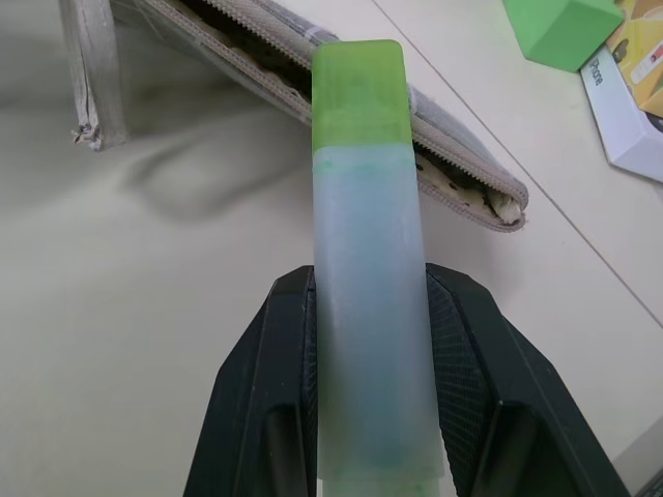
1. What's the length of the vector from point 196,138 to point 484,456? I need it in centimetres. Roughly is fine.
I get 17 centimetres.
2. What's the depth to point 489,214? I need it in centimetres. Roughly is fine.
Roughly 14 centimetres from the viewpoint.
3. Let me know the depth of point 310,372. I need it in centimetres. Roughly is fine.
Somewhere near 7 centimetres.
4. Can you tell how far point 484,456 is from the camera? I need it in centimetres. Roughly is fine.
The camera is 6 centimetres from point 484,456.
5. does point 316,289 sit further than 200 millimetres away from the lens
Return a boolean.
false
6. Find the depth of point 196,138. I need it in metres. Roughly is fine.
0.18 metres.
